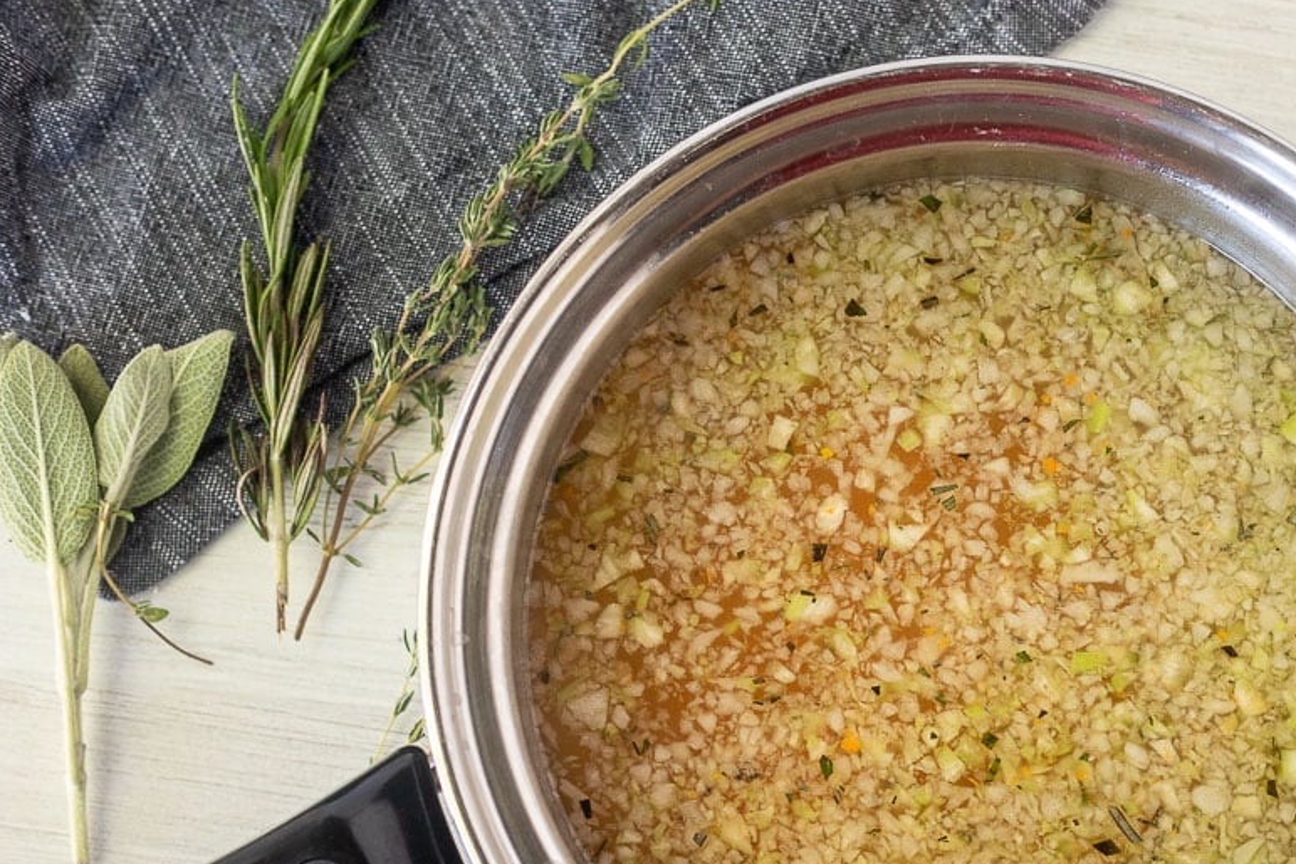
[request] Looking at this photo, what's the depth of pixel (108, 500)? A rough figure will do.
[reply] The depth is 33 cm.
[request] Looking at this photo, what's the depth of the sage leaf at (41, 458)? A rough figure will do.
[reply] The depth is 33 cm.
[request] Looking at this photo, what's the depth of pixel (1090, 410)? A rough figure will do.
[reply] The depth is 34 cm.
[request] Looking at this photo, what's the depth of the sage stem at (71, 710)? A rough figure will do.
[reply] The depth is 34 cm.
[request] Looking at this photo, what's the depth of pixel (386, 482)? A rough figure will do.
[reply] The depth is 35 cm.
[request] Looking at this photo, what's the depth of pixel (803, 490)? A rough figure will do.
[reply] The depth is 33 cm.
